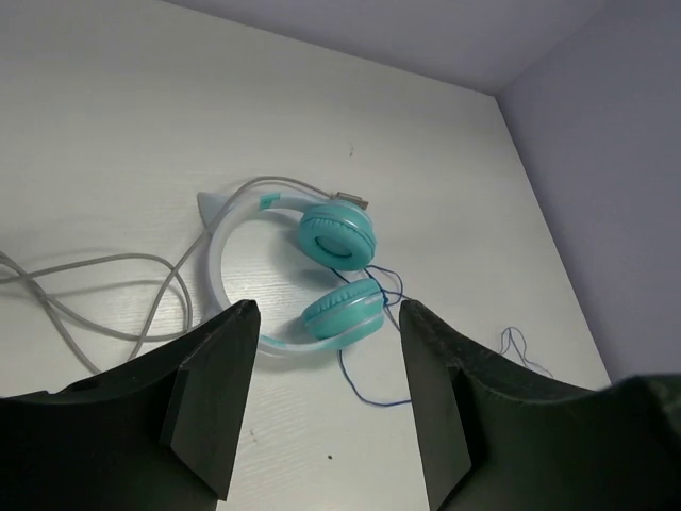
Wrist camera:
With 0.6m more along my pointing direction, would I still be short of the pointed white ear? no
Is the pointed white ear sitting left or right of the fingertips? left
